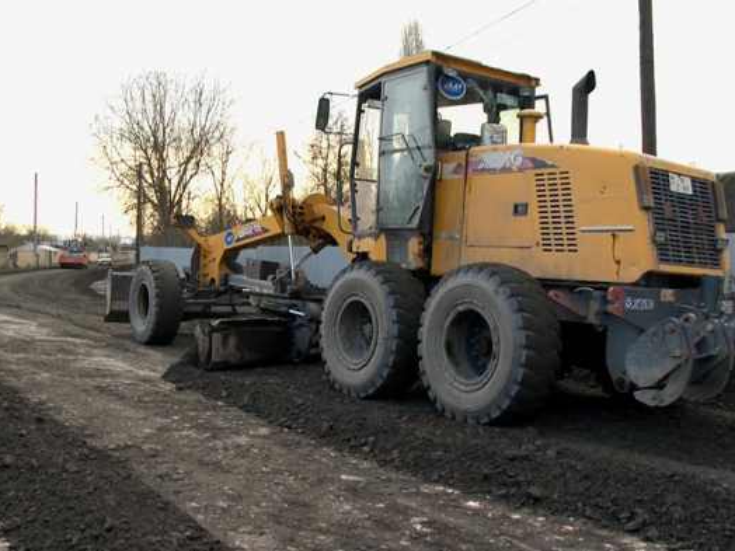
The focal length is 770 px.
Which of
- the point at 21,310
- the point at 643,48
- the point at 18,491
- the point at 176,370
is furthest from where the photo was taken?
the point at 21,310

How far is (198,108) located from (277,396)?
119ft

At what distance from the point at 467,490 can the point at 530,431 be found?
1.13 meters

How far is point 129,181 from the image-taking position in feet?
136

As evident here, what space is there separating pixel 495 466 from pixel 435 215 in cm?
278

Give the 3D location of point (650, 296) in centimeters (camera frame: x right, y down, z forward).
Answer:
(208, 15, 568)

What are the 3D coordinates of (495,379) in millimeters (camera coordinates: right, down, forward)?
(973, 787, 5847)

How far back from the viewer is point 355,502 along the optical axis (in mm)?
4626

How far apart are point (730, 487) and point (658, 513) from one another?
63 centimetres

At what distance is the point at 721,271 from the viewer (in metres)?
6.29

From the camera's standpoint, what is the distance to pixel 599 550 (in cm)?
395

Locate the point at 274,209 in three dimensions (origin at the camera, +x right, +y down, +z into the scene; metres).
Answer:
(-1.19, -0.84, 9.89)

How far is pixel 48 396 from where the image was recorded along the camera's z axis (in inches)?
293

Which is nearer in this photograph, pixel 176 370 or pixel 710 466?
pixel 710 466

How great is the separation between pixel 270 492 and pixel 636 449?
2.72 meters

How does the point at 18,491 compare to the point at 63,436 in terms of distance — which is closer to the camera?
the point at 18,491

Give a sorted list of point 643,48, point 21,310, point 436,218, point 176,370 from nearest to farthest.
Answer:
point 436,218
point 176,370
point 643,48
point 21,310

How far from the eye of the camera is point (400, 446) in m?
5.70

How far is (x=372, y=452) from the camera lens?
5.73 m

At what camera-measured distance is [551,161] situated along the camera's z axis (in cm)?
618

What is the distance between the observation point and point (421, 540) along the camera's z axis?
4.01m

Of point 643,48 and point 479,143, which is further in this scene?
point 643,48

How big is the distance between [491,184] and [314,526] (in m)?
3.52
